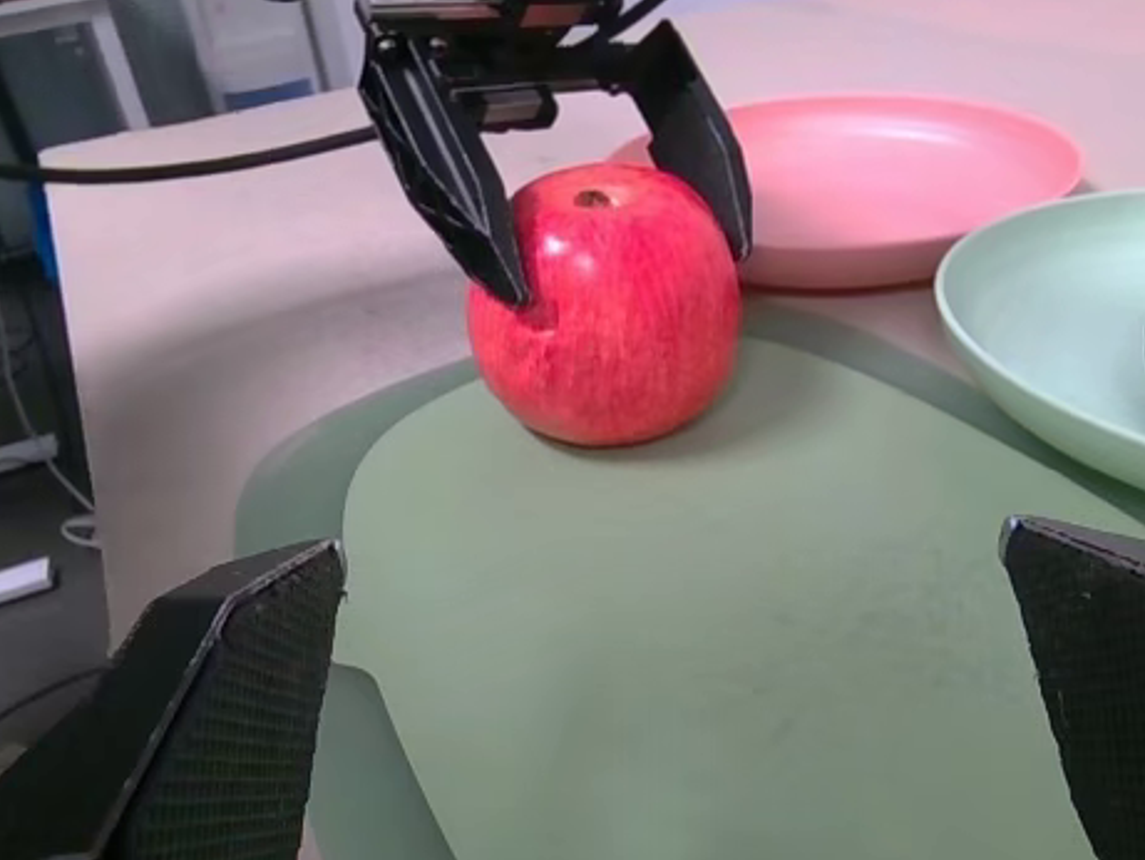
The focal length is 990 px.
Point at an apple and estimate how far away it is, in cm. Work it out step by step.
Pixel: (619, 354)
Edge pixels: (604, 165), (604, 446)
Size in the image = 446 − 165 = 281 px
Physical size ≈ 7.6 cm
Depth = focal length × physical size / size in the image = 990 × 7.6 / 281 = 26.8 cm
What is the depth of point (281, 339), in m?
0.376
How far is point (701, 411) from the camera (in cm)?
27.3
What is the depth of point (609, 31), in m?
0.295
